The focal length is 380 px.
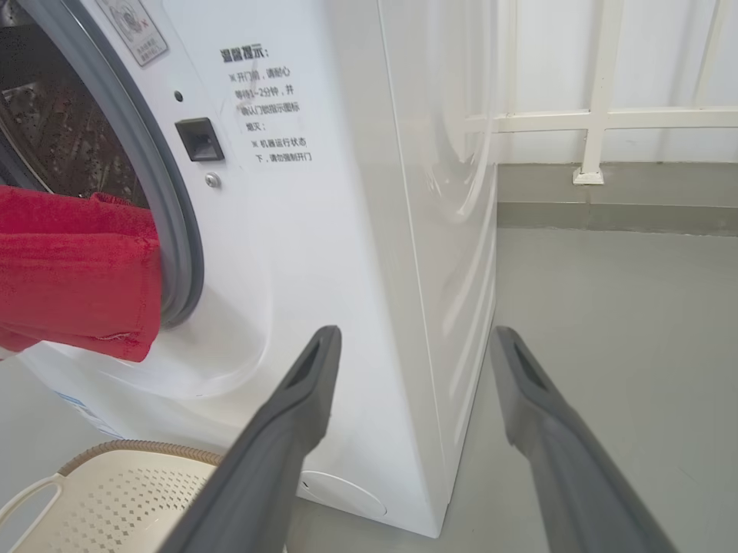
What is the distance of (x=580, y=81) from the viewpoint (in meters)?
0.80

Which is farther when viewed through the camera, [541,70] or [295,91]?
[541,70]

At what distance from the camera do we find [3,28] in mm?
379

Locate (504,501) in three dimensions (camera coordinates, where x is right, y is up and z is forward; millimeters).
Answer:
(162, -271, 434)

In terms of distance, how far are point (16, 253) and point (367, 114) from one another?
0.25 metres

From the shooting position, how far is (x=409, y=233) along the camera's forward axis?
0.22 meters

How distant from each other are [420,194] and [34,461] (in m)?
0.81

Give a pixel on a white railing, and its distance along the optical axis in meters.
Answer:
[603, 116], 0.779 meters

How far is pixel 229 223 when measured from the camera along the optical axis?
0.23 meters

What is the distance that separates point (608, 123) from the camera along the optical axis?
0.79 m

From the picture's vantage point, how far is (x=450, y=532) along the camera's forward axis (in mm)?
423

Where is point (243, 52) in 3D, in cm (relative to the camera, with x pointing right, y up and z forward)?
(-4.8, 8.6, 14.7)

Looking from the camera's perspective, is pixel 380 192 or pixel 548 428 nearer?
pixel 548 428

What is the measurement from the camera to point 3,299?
258 mm

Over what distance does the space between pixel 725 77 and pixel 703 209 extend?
28.7cm

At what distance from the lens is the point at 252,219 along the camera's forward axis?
220 mm

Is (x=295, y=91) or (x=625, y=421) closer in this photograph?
(x=295, y=91)

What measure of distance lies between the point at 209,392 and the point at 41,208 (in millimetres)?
201
